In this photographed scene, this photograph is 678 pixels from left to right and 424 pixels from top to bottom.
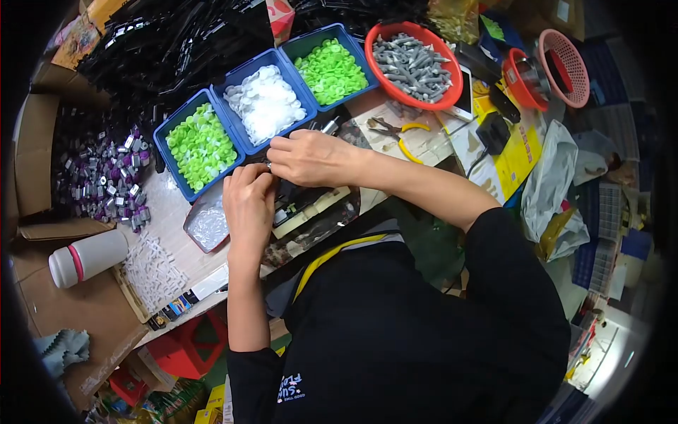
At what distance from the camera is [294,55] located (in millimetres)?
297

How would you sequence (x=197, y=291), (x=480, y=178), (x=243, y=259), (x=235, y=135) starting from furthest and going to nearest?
(x=480, y=178) → (x=197, y=291) → (x=235, y=135) → (x=243, y=259)

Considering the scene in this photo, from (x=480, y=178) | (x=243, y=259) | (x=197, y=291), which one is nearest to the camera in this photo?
(x=243, y=259)

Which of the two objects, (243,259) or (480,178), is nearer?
(243,259)

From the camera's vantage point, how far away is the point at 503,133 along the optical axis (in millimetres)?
351

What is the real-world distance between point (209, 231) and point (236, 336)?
0.590ft

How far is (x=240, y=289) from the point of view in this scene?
253 millimetres

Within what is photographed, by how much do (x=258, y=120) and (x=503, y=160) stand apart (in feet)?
1.774

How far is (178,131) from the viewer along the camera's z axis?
0.859 feet

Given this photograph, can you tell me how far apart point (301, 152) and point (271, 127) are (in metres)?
0.095

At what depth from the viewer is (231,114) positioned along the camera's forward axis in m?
0.282

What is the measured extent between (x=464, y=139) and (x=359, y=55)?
10.50 inches

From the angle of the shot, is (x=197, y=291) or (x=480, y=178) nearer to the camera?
(x=197, y=291)

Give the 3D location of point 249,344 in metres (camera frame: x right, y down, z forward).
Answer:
(-0.133, 0.205, 0.256)

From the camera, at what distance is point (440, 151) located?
0.385 meters

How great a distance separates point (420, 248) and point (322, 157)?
0.892m

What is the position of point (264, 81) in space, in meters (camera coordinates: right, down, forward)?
(-0.115, -0.198, 0.286)

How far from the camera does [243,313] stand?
25.4 cm

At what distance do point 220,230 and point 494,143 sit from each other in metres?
0.568

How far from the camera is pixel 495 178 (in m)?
0.410

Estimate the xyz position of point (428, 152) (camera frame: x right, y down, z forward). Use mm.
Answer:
(174, -106, 383)

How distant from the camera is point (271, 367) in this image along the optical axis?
0.233 metres
